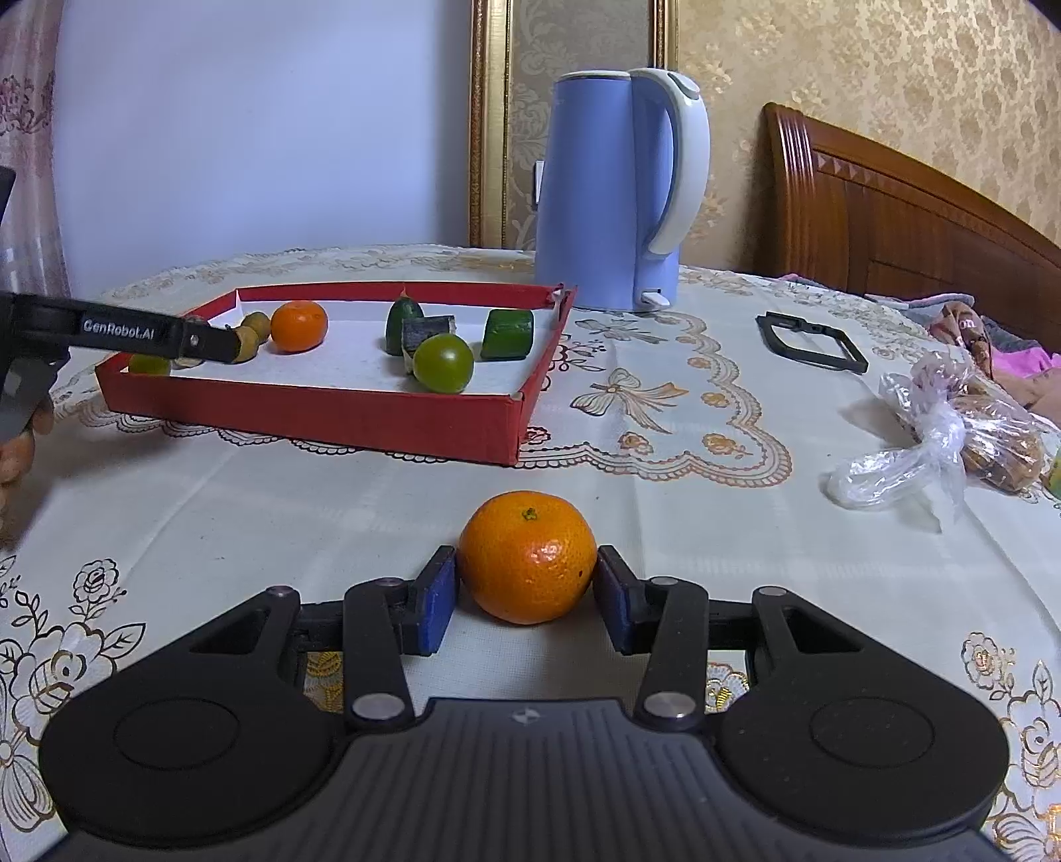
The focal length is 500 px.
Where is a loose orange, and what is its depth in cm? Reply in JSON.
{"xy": [527, 555], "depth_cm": 12.5}
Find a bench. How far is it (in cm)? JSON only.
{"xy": [331, 531], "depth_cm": 18.6}
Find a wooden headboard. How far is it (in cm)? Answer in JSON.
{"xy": [915, 199], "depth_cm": 85.2}
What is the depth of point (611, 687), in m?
0.13
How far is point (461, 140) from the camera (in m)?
0.91
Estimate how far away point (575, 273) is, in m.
0.44
